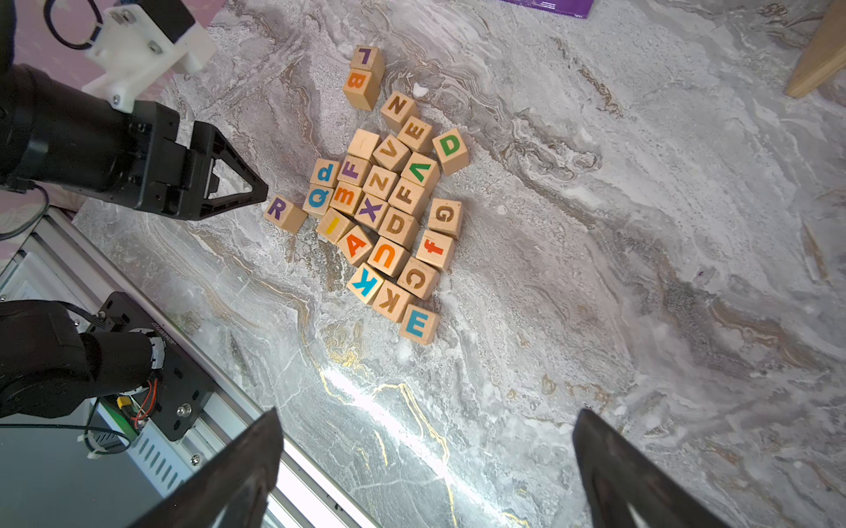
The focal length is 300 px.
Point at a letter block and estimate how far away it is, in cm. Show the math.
Pixel: (421, 321)
Edge pixels: (402, 319), (435, 330)
Size in the image = √((435 − 402)² + (330 − 319)²) = 35 px
Real size ≈ 3.3 cm
Depth = focal length × real size / size in the image = 300 × 3.3 / 35 = 28.3 cm
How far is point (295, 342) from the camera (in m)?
0.33
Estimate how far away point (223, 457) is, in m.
0.08
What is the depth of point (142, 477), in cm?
33.2
